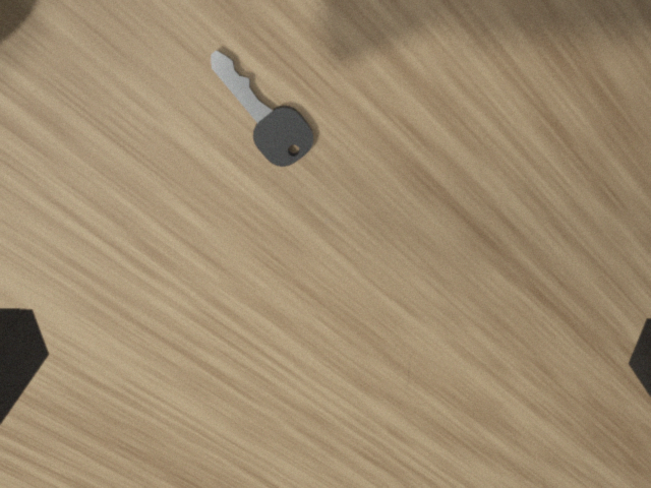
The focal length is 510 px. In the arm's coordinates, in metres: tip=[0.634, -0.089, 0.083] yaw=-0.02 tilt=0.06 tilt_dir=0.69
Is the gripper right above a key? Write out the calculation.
Key: at (270, 121)
Where the gripper would land: (322, 140)
Gap right in the image ≈ -0.017 m
Gap up in the image ≈ 0.008 m
Image right, in the arm's axes = (cos(yaw), sin(yaw)) = (cos(-0.02), sin(-0.02)) = (1.000, -0.020)
Image up, in the arm's axes = (-sin(yaw), cos(yaw)) = (0.020, 1.000)
Move = gap right × image right + gap up × image up = -0.017 × (1.000, -0.020) + 0.008 × (0.020, 1.000) = (-0.017, 0.008) m
Target = tip + move = (0.634, -0.089) + (-0.017, 0.008) = (0.617, -0.081) m
Length of the move = √((-0.017)² + 0.008²) = 0.019 m
Lined up (within 0.02 m)? 0.019 < 0.02, so yes
